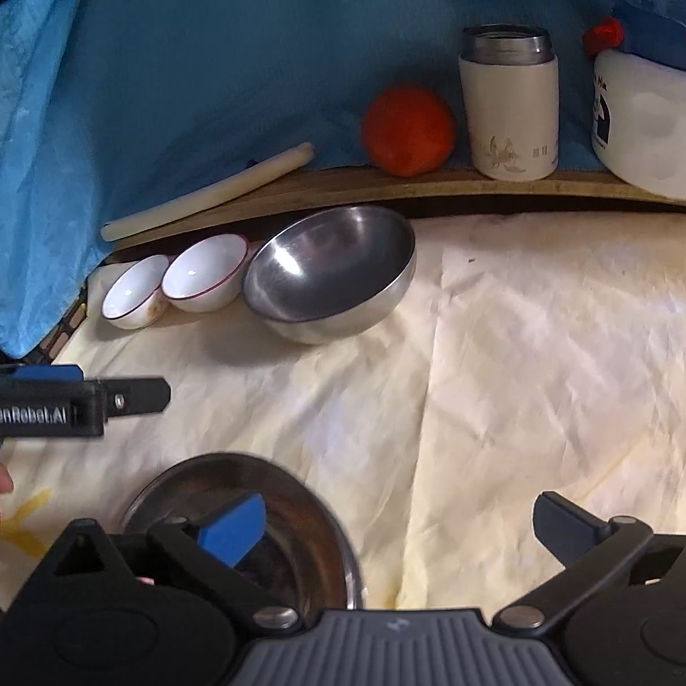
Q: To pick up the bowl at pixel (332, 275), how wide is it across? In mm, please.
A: about 121 mm
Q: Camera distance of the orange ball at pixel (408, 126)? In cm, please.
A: about 25.1 cm
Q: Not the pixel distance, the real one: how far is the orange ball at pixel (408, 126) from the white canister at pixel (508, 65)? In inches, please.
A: about 3.4 in
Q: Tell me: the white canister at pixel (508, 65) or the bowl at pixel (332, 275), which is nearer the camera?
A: the white canister
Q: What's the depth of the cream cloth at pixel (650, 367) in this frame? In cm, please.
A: about 23.8 cm
